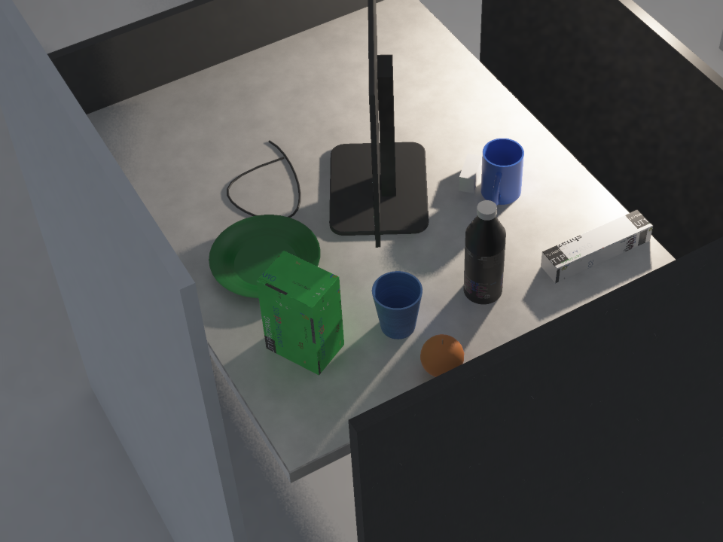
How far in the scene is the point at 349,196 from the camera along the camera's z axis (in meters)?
2.309

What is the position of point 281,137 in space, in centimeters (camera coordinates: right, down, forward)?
(-14.7, -24.4, 242.8)

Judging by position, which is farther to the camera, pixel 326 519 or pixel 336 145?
pixel 326 519

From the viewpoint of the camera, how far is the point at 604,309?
157.5 centimetres

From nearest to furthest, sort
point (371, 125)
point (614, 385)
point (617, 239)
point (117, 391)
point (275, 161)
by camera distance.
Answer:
point (614, 385), point (371, 125), point (617, 239), point (275, 161), point (117, 391)

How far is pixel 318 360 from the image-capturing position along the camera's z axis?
80.45 inches

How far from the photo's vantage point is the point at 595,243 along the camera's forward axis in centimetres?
217.9

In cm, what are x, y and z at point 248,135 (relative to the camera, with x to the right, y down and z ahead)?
(-20.6, -24.8, 243.4)

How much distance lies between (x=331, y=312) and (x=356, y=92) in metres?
0.633

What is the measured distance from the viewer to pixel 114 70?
2.453 metres

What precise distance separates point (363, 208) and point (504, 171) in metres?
0.251

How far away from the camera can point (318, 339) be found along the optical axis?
2.010 m

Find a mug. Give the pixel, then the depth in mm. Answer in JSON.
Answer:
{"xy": [501, 171], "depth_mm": 2235}

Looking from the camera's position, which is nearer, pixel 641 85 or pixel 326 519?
pixel 641 85

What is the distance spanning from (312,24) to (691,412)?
3.778 feet

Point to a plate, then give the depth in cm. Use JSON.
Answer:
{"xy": [258, 250], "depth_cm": 224.1}

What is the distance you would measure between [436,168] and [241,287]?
430 mm

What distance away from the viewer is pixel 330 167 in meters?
2.358

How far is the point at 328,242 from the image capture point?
2.253 metres
